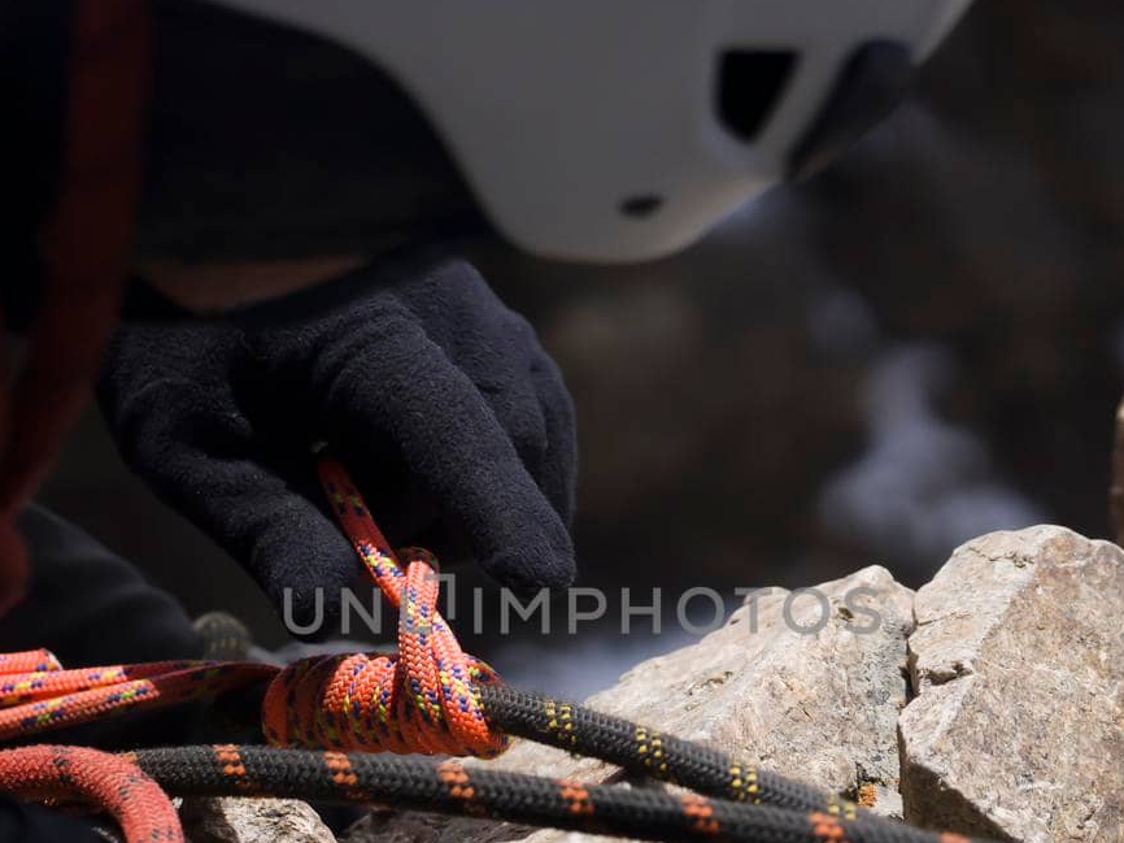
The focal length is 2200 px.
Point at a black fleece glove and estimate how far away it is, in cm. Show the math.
Position in the image: (375, 411)
Edges: (100, 399), (574, 452)
Apparent size = sqrt((574 - 100)^2 + (452 - 399)^2) = 477 px
True size: about 11.0 cm
Depth = focal length * true size / apparent size = 2200 * 11.0 / 477 = 50.7 cm
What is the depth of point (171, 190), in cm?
31.0
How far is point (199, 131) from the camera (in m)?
0.307
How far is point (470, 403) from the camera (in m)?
0.496
